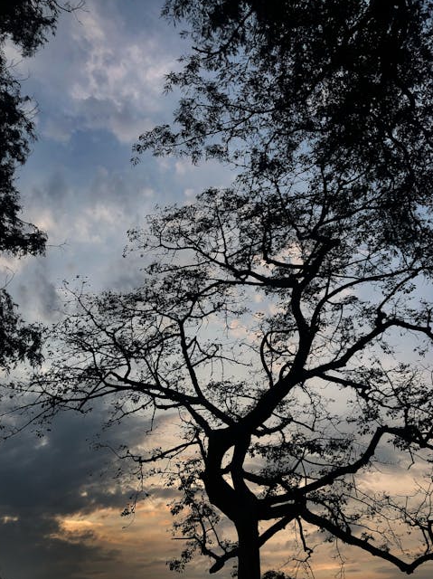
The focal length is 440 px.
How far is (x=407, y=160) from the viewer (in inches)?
311

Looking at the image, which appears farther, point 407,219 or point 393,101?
point 407,219

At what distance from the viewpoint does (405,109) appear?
750 centimetres

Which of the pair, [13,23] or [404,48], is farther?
[13,23]

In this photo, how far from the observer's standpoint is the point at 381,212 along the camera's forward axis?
9213 millimetres

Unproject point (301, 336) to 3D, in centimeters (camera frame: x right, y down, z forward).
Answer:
(193, 106, 1002)

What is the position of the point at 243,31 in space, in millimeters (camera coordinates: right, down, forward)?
(511, -4864, 8355)

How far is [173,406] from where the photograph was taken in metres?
10.7

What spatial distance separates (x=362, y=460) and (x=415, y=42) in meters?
8.02

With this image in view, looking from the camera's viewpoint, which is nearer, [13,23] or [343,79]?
[343,79]

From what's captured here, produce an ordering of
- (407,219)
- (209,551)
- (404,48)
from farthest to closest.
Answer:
(209,551)
(407,219)
(404,48)

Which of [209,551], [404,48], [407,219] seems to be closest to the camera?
[404,48]

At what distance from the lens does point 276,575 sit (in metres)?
12.8

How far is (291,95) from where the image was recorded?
8085mm

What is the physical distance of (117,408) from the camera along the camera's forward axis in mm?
10877

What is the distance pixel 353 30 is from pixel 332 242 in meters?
3.85

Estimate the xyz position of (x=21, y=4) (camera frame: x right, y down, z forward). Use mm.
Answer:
(-4117, -6012, 9361)

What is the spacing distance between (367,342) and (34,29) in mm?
10346

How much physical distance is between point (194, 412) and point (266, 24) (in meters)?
8.21

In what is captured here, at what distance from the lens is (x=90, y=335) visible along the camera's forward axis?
36.2 ft

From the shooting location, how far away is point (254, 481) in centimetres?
1046

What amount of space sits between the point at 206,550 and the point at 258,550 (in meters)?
2.61

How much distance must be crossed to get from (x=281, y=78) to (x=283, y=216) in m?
2.89
